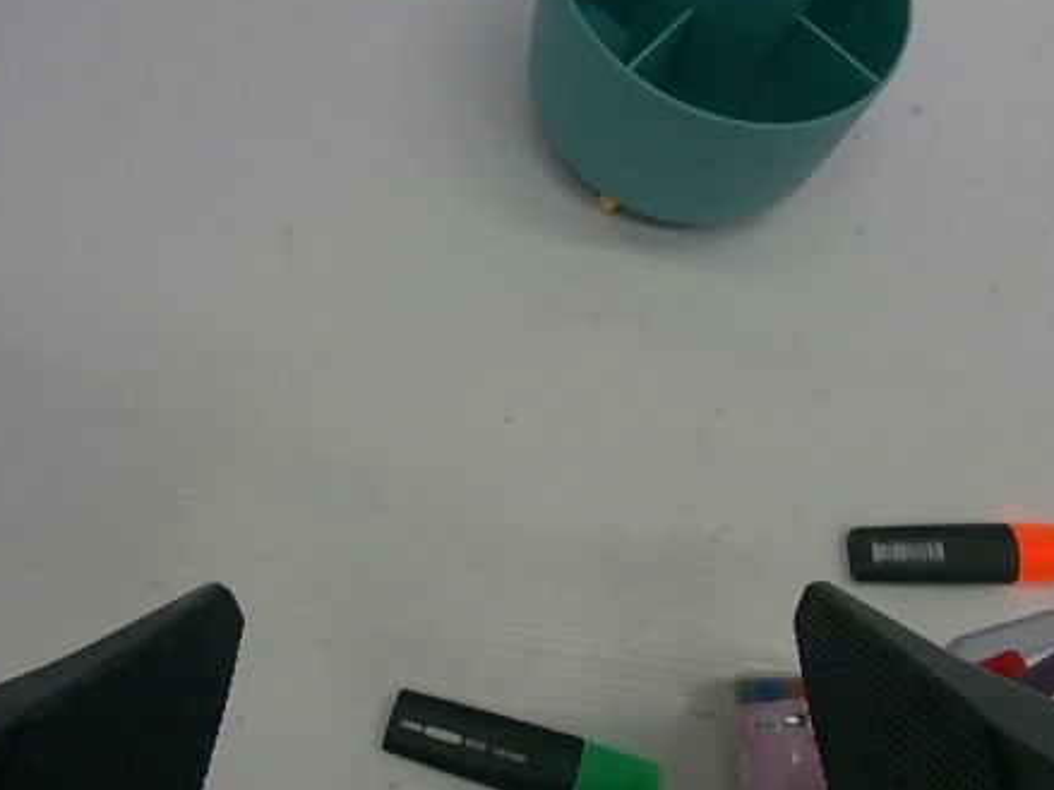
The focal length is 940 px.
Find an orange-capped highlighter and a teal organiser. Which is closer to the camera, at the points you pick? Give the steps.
Orange-capped highlighter: pixel (961, 548), depth ≈ 40.2 cm
Teal organiser: pixel (714, 126), depth ≈ 34.9 cm
Comparison: 34.9 < 40.2
Answer: teal organiser
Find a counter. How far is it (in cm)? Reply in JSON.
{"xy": [135, 270], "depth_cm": 38.6}
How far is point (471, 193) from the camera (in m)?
0.42
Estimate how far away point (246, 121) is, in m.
0.41
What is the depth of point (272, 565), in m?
0.36
